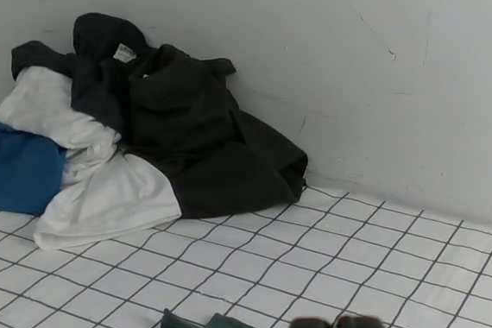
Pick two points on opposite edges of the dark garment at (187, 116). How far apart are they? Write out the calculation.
Physical size ≈ 23.9 cm
Opposite edges: (138, 56), (263, 208)
Size in the image = √((263 − 138)² + (208 − 56)²) = 197 px
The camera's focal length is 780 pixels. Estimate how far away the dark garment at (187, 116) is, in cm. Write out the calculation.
Depth = focal length × physical size ÷ size in the image = 780 × 23.9 ÷ 197 = 94.6 cm
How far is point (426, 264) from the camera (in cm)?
80.4
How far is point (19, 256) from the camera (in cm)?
81.9
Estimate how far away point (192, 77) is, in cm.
90.0
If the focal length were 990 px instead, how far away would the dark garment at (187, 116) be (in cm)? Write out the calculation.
Depth = focal length × physical size ÷ size in the image = 990 × 23.9 ÷ 197 = 120.1 cm
